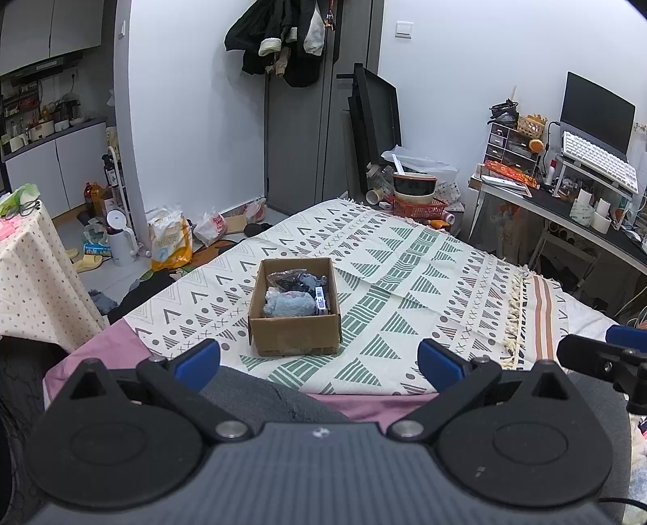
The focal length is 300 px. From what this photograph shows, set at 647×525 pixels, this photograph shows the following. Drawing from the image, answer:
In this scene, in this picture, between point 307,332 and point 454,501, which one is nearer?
point 454,501

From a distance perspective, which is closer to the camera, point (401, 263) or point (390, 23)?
point (401, 263)

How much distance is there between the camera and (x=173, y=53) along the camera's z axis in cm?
108.0

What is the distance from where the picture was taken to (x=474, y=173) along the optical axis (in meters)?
0.851

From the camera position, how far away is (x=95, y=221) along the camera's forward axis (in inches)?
65.75

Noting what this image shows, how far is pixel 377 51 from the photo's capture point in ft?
3.872

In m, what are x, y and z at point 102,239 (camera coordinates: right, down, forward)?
(-1.267, -0.176, 1.422)

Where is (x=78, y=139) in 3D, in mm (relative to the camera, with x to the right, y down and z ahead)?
(-1942, -1046, 1661)

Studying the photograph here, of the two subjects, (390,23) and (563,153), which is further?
(390,23)

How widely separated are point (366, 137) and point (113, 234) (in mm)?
1362

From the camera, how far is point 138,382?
7.8 centimetres

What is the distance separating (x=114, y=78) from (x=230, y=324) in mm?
1477

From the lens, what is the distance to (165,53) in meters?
1.048

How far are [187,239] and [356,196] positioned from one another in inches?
35.41

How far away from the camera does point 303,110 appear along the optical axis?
1.609 meters

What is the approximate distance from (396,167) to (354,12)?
0.918 metres

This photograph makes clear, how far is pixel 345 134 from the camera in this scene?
1.111 metres

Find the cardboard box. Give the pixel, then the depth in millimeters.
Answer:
(294, 337), 509 millimeters
